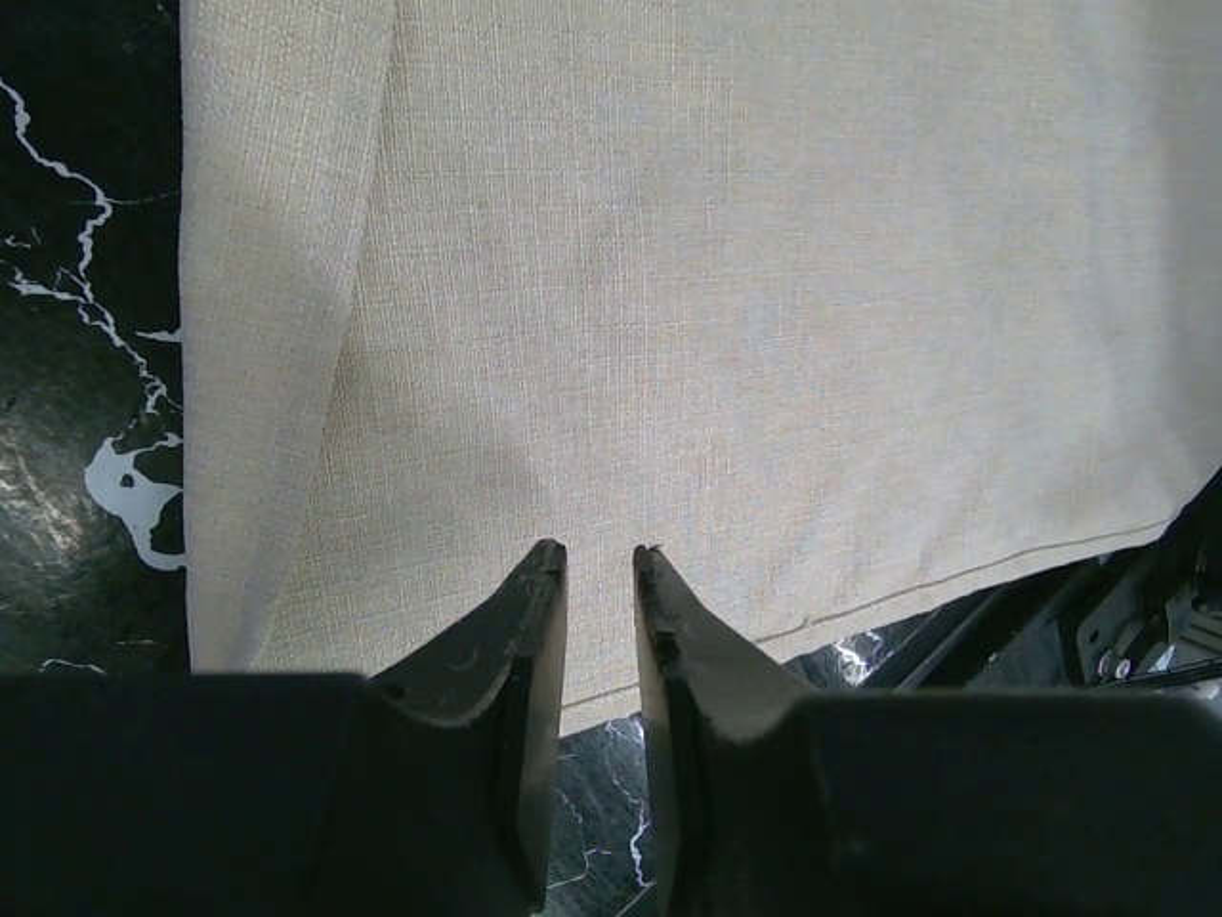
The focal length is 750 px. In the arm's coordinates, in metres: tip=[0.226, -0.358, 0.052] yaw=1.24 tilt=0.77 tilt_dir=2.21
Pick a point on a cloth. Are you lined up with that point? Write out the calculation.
Cloth: pixel (825, 300)
Spot straight below the gripper: (527, 507)
Gap right in the image ≈ 0.090 m
Gap up in the image ≈ 0.050 m
Image right, in the arm's axes = (cos(yaw), sin(yaw)) = (cos(1.24), sin(1.24)) = (0.325, 0.946)
Image up, in the arm's axes = (-sin(yaw), cos(yaw)) = (-0.946, 0.325)
Move = gap right * image right + gap up * image up = 0.090 * (0.325, 0.946) + 0.050 * (-0.946, 0.325) = (-0.018, 0.101) m
Target = tip + move = (0.226, -0.358) + (-0.018, 0.101) = (0.208, -0.257) m
Distance to move = sqrt((-0.018)^2 + 0.101^2) = 0.103 m
Lined up (within 0.02 m)? 0.103 >= 0.02, so no
